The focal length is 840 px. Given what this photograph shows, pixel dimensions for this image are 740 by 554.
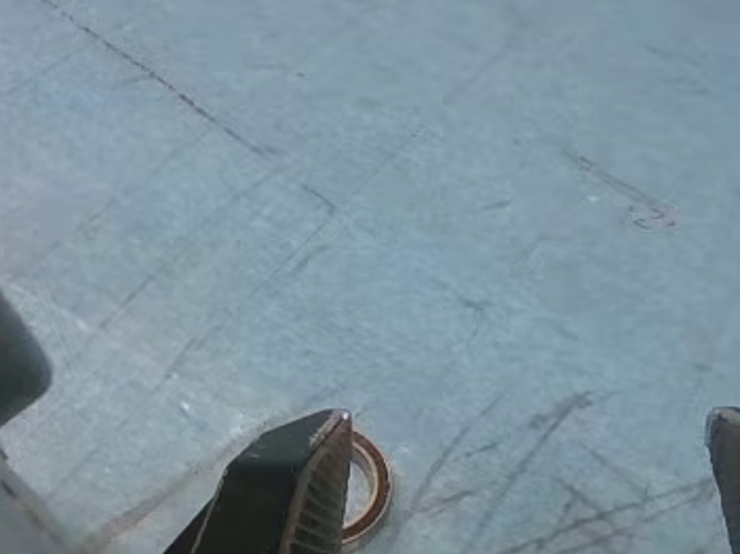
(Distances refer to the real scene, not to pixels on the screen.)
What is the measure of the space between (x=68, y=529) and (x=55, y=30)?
0.382 feet

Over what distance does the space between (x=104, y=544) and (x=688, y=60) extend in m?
0.178

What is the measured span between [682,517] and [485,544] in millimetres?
32

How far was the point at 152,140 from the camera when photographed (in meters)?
0.165

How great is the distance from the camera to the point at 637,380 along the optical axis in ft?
0.453

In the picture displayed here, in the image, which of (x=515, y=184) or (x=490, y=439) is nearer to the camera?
(x=490, y=439)

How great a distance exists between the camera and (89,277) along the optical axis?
0.460 ft

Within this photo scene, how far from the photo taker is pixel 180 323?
0.445ft

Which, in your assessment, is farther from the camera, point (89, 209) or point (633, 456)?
point (89, 209)

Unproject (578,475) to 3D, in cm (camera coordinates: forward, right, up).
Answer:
(12.4, 3.2, -3.1)

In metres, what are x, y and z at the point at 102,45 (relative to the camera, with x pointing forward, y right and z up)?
(0.184, -0.056, 0.049)

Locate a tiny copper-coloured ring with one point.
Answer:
[378,481]

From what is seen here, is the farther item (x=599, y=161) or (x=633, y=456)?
(x=599, y=161)

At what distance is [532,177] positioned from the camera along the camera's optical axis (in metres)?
0.171

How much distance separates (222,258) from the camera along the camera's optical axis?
0.146 meters

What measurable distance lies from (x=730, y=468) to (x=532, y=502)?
31mm

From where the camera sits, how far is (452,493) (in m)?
0.120

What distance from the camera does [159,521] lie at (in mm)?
112
